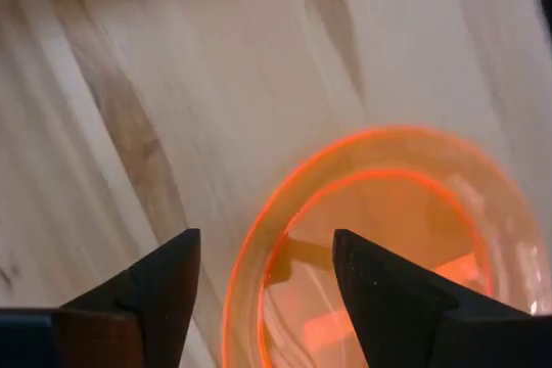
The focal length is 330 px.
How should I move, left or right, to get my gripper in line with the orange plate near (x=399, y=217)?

Right.

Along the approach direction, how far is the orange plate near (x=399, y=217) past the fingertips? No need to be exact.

About 0.05 m.

